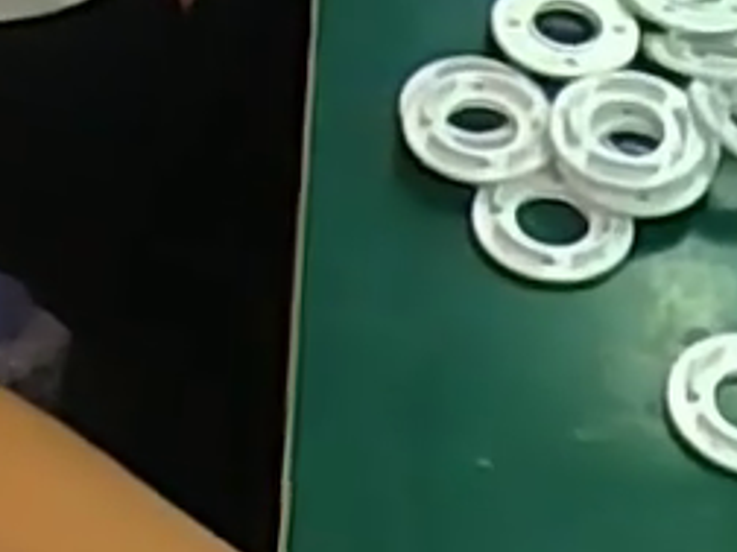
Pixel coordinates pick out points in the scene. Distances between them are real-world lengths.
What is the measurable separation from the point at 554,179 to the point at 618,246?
28 mm

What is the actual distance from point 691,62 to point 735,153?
0.129ft

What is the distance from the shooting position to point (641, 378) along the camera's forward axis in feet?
1.500

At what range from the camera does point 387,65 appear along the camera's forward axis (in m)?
0.529

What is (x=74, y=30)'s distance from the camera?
638 mm

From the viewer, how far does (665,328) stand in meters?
0.468

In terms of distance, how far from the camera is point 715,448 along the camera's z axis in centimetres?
44.5

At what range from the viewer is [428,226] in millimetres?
496

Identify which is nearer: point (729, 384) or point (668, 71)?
point (729, 384)

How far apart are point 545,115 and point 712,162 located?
50 mm

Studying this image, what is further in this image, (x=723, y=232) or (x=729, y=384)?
(x=723, y=232)

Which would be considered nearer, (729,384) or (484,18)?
(729,384)

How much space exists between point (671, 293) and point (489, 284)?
0.050 m

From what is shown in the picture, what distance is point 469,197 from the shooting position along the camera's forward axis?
497 millimetres

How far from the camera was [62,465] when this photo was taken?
36.1 centimetres

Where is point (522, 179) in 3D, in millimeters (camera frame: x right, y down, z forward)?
(44, -28, 494)

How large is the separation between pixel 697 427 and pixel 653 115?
4.01 inches

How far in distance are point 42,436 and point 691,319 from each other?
0.189 m

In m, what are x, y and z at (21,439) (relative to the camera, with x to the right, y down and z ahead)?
(-0.074, 0.035, 0.366)

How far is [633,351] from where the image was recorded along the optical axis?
46.2cm

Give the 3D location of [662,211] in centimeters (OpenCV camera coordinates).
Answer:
(8.3, -1.8, 48.8)
